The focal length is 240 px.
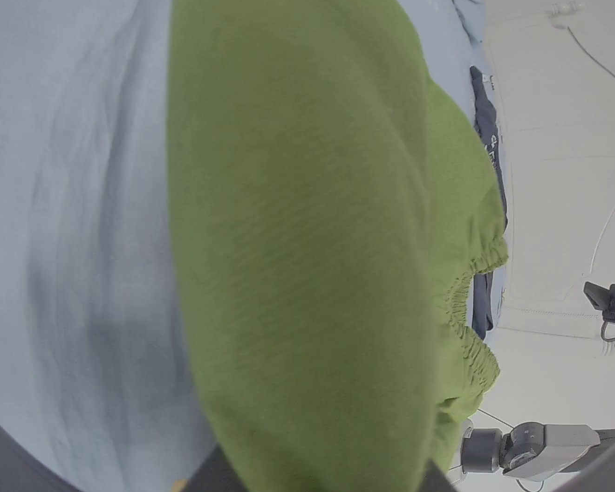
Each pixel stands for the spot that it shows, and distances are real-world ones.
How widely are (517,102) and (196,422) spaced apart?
1.224m

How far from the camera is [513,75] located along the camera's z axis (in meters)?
0.650

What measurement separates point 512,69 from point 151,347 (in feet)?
4.399

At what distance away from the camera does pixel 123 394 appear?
0.061 metres

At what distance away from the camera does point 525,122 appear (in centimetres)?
63.3

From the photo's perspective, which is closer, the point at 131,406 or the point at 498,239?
the point at 131,406

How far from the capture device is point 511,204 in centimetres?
69.5

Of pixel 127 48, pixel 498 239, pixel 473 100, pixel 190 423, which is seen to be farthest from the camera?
pixel 473 100

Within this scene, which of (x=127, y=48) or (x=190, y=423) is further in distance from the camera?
(x=190, y=423)

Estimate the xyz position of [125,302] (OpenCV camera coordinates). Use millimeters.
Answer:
(-56, 18, 62)

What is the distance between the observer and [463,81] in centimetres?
34.7

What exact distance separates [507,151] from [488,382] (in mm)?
940

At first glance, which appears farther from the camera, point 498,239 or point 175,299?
point 498,239

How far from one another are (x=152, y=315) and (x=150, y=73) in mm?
78

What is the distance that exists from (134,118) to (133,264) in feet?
0.147

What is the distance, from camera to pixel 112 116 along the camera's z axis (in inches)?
2.12

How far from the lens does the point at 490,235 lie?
0.141 meters

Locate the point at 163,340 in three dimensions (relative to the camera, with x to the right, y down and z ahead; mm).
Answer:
(-48, 32, 71)

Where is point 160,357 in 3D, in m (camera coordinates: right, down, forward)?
(-0.049, 0.038, 0.070)

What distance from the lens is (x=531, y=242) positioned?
2.080ft

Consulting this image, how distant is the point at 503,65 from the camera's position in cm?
67.4

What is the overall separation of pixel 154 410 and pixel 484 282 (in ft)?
1.687

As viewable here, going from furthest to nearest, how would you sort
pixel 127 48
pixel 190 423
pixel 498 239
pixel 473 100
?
1. pixel 473 100
2. pixel 498 239
3. pixel 190 423
4. pixel 127 48
